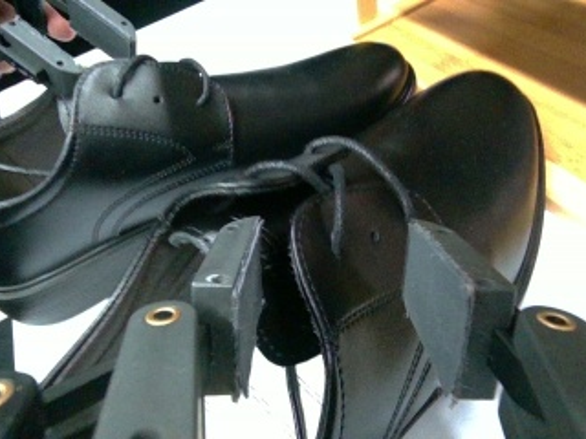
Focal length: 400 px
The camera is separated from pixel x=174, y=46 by 417 millimetres.
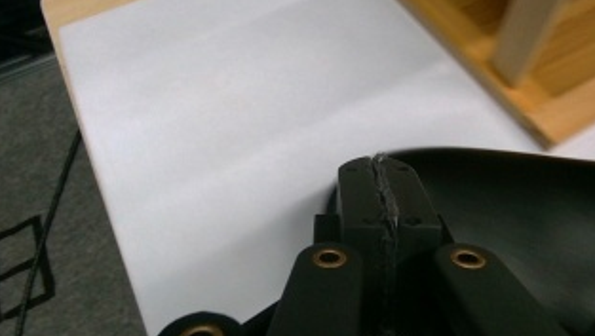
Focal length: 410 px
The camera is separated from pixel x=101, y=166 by 230 millimetres.
